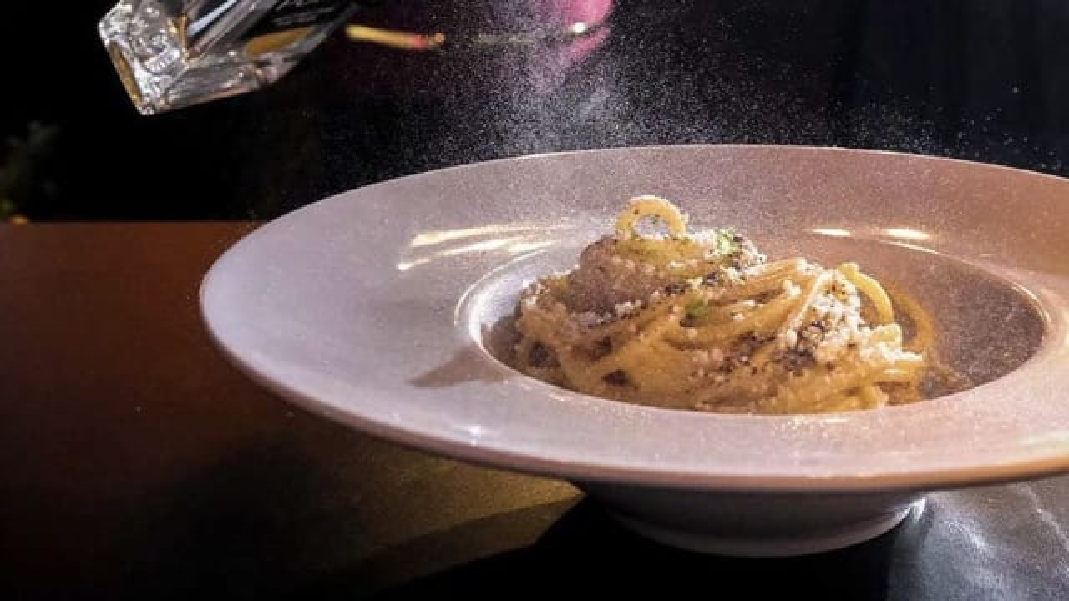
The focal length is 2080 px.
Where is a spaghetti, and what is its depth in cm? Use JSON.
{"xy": [715, 326], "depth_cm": 63.4}
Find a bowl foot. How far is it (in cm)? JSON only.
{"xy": [770, 543], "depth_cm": 53.1}
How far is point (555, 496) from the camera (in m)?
0.570
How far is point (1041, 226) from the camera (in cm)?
66.1
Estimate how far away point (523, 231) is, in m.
0.683
